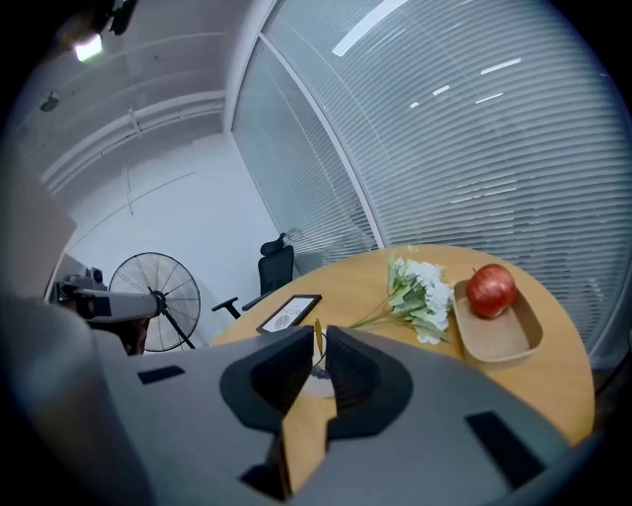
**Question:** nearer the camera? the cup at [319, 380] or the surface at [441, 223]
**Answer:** the cup at [319, 380]

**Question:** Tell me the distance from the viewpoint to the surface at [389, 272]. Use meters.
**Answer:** roughly 0.274 m

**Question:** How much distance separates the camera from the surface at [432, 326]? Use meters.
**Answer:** roughly 0.185 m

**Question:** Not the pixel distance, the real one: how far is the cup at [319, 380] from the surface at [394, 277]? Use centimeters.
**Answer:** roughly 22.4 cm

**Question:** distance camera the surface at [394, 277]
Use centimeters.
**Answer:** roughly 25.5 cm

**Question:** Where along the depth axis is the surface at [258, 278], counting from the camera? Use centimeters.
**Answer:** roughly 145.6 cm

